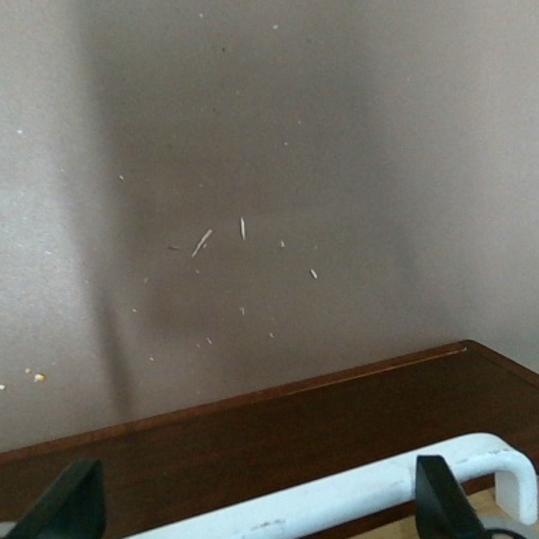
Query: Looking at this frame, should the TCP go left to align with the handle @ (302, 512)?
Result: No
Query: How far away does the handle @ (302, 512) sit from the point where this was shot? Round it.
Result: 6 inches
